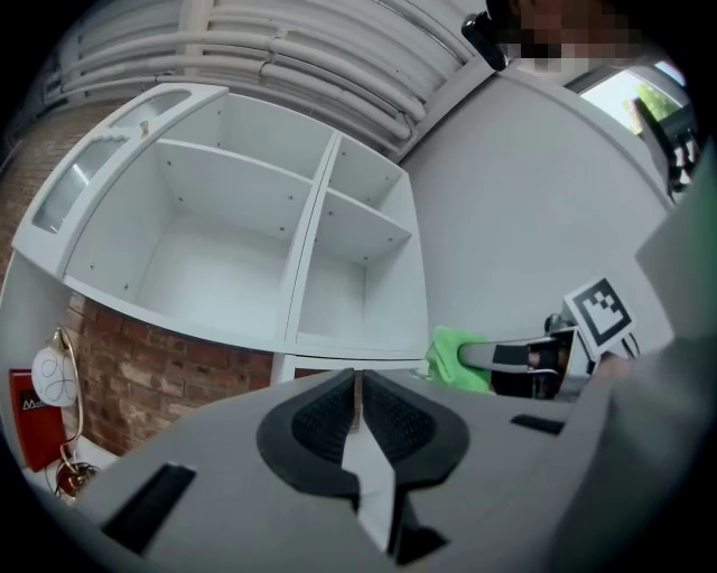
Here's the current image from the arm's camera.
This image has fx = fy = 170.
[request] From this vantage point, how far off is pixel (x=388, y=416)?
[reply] Approximately 0.078 meters.
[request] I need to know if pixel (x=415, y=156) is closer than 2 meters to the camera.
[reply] yes
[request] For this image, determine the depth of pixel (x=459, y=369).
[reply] It's roughly 0.169 meters from the lens.
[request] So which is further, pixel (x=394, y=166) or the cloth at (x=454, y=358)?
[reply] Probably pixel (x=394, y=166).
